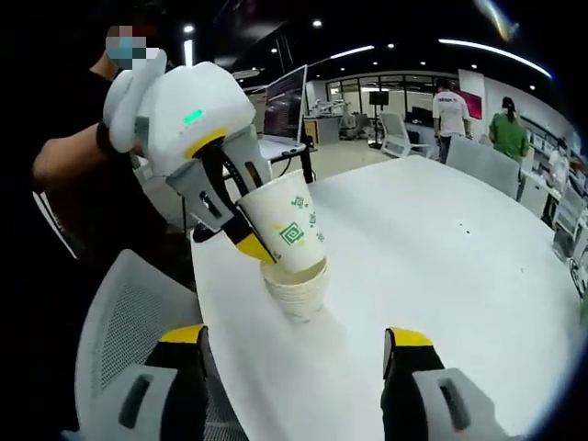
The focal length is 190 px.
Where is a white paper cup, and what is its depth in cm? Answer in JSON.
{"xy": [299, 291], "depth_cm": 18.9}
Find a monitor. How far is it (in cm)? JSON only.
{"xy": [285, 94], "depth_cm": 49.7}
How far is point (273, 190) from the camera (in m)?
0.15
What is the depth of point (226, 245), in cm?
44.6
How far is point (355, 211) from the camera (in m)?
0.49
